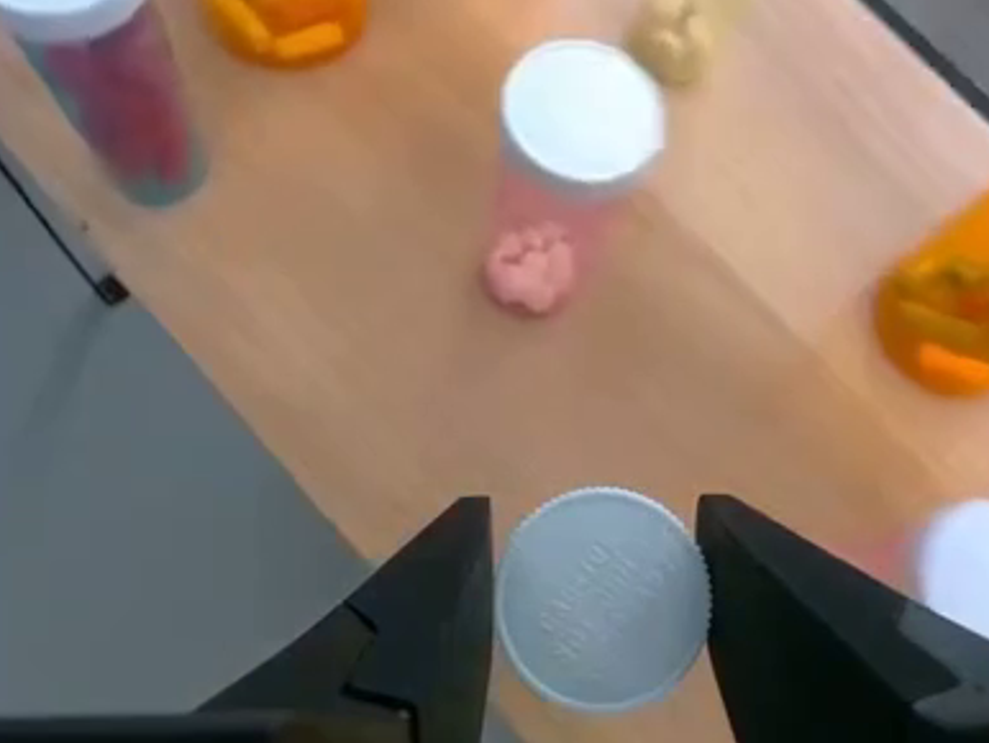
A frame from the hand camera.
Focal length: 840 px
1. How far back from the lens is the white-capped pink-pill bottle at (582, 111)? Roughly is fine.
13 centimetres
2. Set the gripper width for the white-capped pink-pill bottle at (582, 111): how wide is it? Roughly is fine.
2 centimetres
